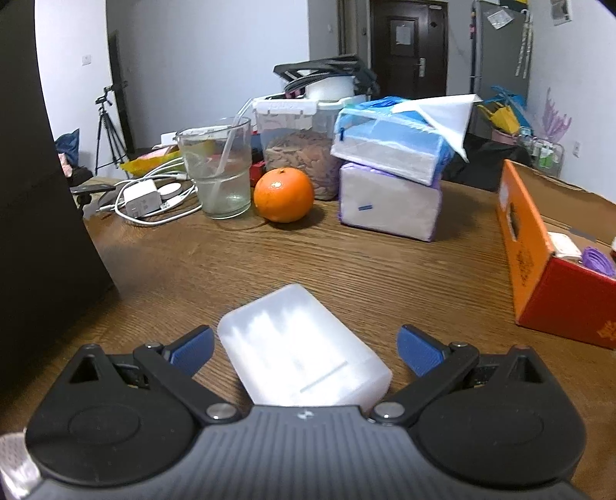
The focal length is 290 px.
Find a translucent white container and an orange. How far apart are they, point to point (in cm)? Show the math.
Translucent white container: at (292, 353), depth ≈ 13.9 cm
Orange: at (285, 191), depth ≈ 28.4 cm
Difference in the image plane ≈ 11.5 cm
Depth difference = 28.4 - 13.9 = 14.5 cm
Distance = sqrt(difference in the image plane^2 + depth difference^2) = sqrt(11.5^2 + 14.5^2) = 18.5 cm
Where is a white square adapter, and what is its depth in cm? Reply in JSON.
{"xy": [142, 197], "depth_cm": 33.4}
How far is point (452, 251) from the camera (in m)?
0.262
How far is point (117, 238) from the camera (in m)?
0.313
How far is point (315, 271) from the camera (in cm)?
25.0
